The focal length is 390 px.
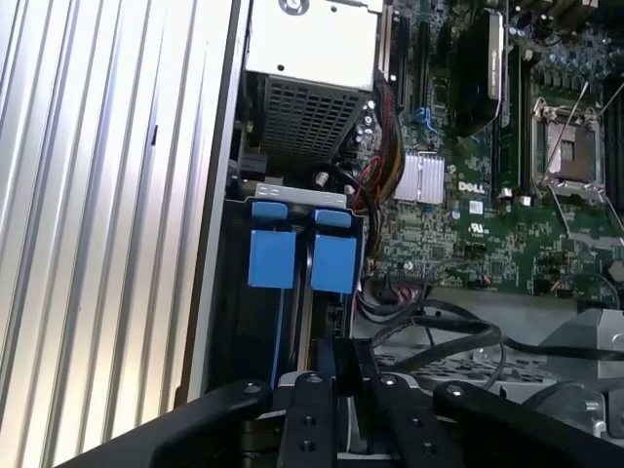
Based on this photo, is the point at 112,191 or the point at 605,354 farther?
the point at 112,191

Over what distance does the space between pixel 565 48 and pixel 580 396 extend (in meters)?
0.35

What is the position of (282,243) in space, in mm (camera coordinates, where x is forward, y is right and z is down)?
(180, -14, 2)

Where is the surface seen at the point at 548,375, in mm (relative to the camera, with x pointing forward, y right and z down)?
(279, 173, 100)

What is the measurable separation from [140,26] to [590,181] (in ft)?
1.46

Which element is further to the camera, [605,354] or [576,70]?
[576,70]

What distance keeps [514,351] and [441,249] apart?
108 mm

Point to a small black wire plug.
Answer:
(348,356)

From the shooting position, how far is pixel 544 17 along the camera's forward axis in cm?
37.3

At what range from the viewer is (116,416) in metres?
0.29

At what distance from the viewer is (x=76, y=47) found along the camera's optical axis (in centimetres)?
32.6

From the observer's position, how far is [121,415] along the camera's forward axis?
294mm

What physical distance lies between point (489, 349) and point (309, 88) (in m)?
0.28

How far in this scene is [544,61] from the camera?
379mm

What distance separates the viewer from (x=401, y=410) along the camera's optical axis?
0.09 m

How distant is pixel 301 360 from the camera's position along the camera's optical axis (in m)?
0.18

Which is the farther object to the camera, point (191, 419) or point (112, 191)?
point (112, 191)

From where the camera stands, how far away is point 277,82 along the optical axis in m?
0.18
